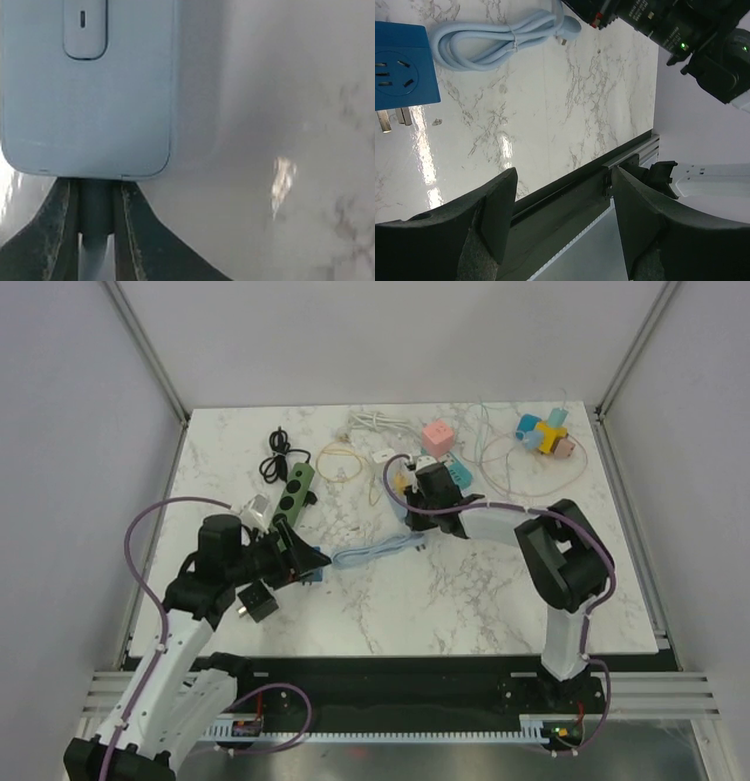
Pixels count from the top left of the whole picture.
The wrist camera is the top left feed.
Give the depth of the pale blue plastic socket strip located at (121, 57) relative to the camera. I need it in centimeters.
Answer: I'd say 12.8 centimeters.
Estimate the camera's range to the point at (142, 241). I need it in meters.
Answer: 0.099 meters.
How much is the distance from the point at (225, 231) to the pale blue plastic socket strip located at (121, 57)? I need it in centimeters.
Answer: They're about 6.1 centimeters apart.
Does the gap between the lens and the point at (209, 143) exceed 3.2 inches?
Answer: Yes.
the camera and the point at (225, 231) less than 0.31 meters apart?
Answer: Yes.
